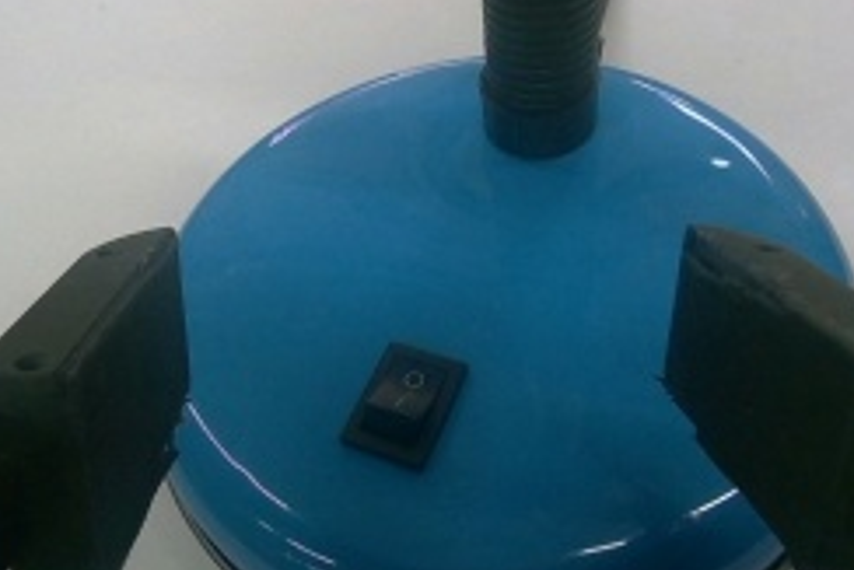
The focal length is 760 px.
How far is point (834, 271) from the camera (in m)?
0.133
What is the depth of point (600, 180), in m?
0.157
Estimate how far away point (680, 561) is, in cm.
11.5
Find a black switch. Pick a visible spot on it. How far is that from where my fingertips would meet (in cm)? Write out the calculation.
Where the fingertips would meet: at (433, 330), depth ≈ 11.2 cm
Black switch: at (404, 407), depth ≈ 12.7 cm
Ahead = object depth − fingertip depth = 12.7 − 11.2 = 1.5 cm
Right of the fingertips ≈ -0.4 cm
Down from the fingertips ≈ 1.4 cm
Straight-line distance = √(ahead² + right² + down²) = √(1.5² + (-0.4)² + 1.4²) = 2.1 cm
